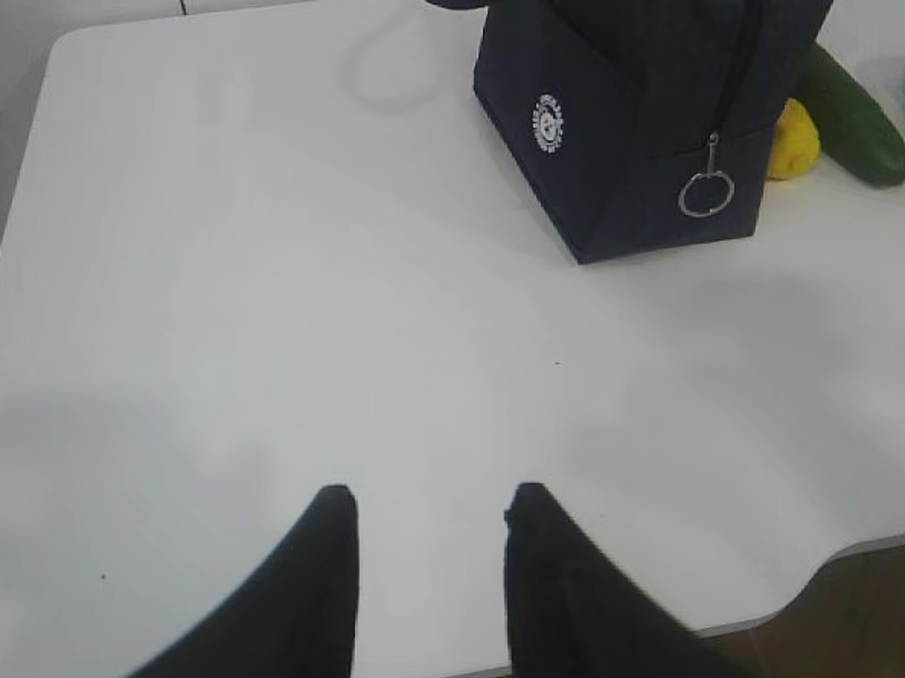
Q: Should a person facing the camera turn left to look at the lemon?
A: Yes
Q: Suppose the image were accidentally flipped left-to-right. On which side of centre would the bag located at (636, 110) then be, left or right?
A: Left
